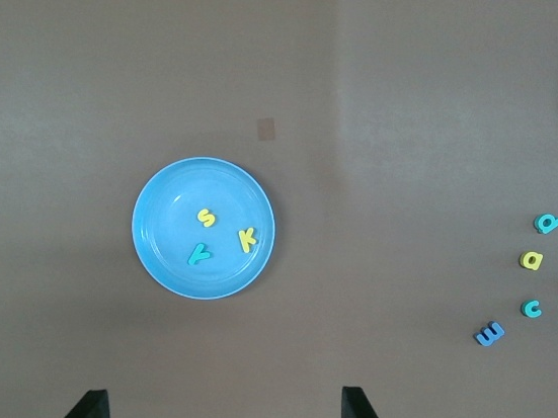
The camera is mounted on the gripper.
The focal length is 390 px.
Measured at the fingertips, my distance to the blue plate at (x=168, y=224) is 42.3 cm.
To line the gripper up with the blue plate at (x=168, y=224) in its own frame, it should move 11.0 cm to the left and 6.0 cm up.
